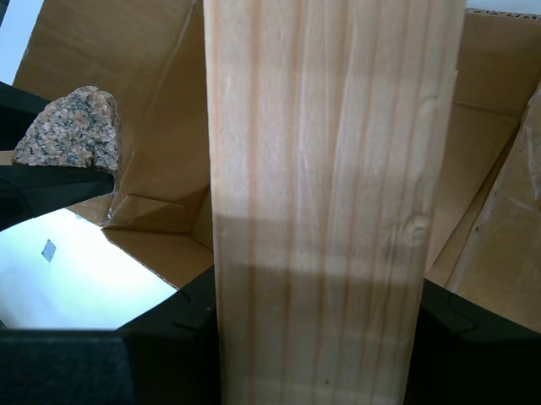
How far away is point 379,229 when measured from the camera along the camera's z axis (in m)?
0.062

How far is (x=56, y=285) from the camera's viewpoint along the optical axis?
0.437 meters

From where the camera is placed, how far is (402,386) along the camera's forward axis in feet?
0.233

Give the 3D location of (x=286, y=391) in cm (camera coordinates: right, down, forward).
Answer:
(0.2, 4.1, 7.2)

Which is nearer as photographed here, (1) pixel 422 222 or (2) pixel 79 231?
(1) pixel 422 222

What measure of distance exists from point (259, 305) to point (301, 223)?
2.0 cm

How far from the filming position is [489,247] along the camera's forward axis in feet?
0.439

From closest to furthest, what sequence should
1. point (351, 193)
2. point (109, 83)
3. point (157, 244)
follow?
point (351, 193) → point (109, 83) → point (157, 244)

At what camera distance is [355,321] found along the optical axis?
6.7 centimetres

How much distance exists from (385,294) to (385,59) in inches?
1.71

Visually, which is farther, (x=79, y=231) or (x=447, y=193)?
(x=79, y=231)

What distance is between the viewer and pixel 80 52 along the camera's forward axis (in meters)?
0.209

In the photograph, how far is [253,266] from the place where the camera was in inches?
2.56

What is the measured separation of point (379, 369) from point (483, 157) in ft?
0.724

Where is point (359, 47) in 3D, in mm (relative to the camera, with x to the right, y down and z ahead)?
(14, -26, 54)

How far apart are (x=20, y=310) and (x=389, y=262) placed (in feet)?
1.891

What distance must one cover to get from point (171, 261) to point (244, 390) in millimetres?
195

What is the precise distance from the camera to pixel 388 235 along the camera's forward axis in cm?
6.2

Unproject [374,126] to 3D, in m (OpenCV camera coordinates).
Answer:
(0.017, -0.014, 0.057)

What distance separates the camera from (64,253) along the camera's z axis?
43.7 cm

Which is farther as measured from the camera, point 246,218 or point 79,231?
point 79,231

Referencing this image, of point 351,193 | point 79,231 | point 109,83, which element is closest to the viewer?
point 351,193
